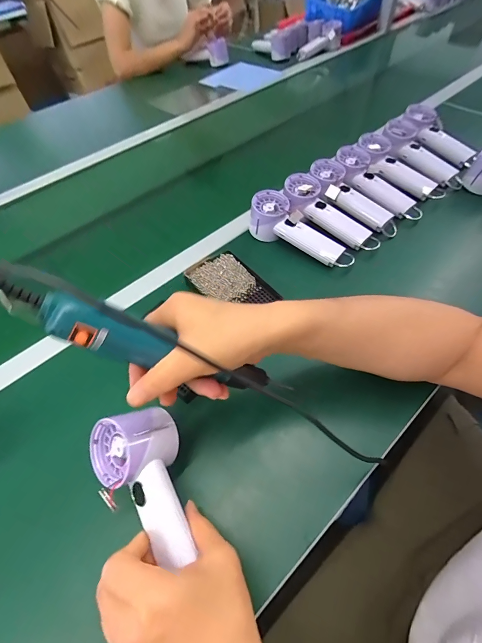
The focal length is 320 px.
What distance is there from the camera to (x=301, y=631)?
38.1 centimetres

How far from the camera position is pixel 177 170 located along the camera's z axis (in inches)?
49.52

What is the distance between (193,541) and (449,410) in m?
0.463

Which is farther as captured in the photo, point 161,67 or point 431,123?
point 161,67

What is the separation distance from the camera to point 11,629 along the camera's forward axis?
1.114 ft

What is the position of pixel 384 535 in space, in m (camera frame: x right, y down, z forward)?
(0.195, 0.290, 0.424)

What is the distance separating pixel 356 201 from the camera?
0.569 metres

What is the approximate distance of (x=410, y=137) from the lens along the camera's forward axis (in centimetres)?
64.8

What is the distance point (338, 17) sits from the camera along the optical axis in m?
1.131

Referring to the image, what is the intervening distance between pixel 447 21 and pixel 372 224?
1.496m

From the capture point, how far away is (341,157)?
62.0cm

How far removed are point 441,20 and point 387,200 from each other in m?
1.367

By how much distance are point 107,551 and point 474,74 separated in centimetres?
135.5

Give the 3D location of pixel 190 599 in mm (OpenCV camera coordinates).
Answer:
(-35, 190, 214)

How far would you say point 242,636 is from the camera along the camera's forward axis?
0.701ft

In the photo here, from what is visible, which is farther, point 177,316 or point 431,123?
point 431,123

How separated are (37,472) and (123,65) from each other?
1.367 meters

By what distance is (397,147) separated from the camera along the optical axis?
2.126ft

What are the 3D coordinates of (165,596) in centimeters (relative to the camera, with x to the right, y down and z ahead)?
(-5.1, 18.6, 21.2)

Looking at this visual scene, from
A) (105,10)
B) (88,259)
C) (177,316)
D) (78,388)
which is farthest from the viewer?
(105,10)

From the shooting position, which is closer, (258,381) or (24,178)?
(258,381)

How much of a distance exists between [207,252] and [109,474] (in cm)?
40.5

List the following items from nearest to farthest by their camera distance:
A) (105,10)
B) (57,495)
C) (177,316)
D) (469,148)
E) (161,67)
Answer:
(177,316) < (57,495) < (469,148) < (105,10) < (161,67)
